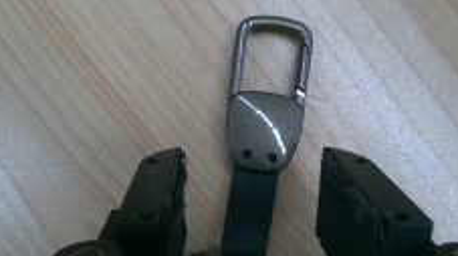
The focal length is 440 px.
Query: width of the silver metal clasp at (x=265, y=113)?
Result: 2.0 centimetres
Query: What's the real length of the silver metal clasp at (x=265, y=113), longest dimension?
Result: 4.3 centimetres
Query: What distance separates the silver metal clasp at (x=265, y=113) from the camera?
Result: 11.7 centimetres
